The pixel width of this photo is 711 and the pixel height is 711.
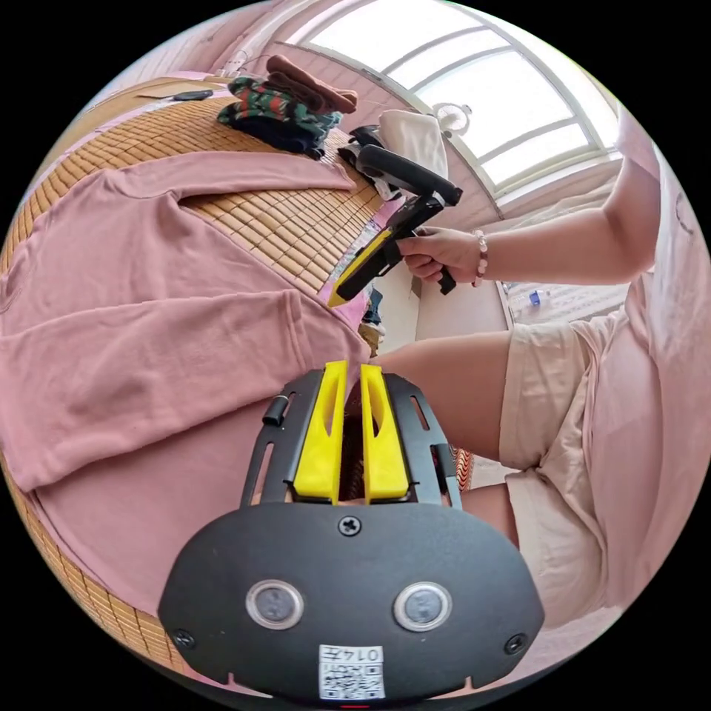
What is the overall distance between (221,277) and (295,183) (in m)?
0.267

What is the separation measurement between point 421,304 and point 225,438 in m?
1.609

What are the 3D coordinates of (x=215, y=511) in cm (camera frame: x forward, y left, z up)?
(13.6, 13.4, -13.9)

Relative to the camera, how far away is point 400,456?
70 millimetres

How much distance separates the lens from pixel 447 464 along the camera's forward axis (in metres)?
0.068

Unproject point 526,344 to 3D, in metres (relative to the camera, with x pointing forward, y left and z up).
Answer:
(0.215, -0.214, 0.023)

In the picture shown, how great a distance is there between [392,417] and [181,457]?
190 millimetres

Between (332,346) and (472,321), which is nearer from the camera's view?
(332,346)

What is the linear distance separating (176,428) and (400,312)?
55.02 inches

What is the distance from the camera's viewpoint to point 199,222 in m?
0.182

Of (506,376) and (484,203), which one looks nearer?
(506,376)

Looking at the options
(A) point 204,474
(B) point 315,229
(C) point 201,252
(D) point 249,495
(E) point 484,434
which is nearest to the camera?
(D) point 249,495

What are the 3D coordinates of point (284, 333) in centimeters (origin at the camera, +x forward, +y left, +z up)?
(22.9, 8.7, 3.3)

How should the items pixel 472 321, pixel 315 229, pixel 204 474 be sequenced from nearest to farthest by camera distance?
pixel 204 474 < pixel 315 229 < pixel 472 321

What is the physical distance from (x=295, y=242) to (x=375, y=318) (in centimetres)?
80.4

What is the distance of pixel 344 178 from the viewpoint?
0.415 m

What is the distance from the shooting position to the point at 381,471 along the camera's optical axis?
2.56 inches

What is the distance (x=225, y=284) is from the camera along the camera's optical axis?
197 millimetres

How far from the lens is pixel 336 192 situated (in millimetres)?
390

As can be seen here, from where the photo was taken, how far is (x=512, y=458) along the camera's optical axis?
213mm

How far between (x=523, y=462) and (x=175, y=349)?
1.385ft

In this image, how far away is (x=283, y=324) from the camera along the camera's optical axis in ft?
0.755
